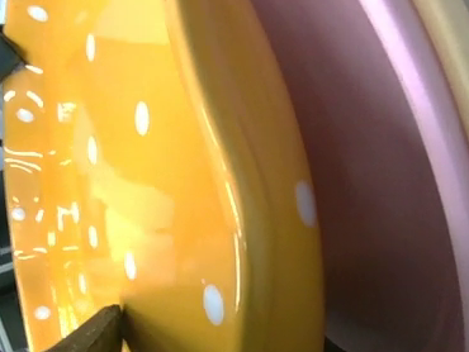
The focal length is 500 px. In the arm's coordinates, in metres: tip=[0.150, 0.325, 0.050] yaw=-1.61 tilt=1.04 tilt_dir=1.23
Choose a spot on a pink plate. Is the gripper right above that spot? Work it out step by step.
Pink plate: pixel (402, 222)
Where the gripper would land: (199, 316)
Error right in the picture ≈ 0.044 m
Error up in the picture ≈ 0.047 m
Picture right, in the arm's axes = (cos(yaw), sin(yaw)) = (cos(-1.61), sin(-1.61)) = (-0.039, -0.999)
Picture up, in the arm's axes = (-sin(yaw), cos(yaw)) = (0.999, -0.039)
Move = error right * picture right + error up * picture up = 0.044 * (-0.039, -0.999) + 0.047 * (0.999, -0.039) = (0.045, -0.046) m
Goal = tip + move = (0.150, 0.325) + (0.045, -0.046) = (0.195, 0.279) m
Length of the move = sqrt(0.045^2 + (-0.046)^2) = 0.064 m
Lined up (within 0.02 m)? 0.064 >= 0.02, so no
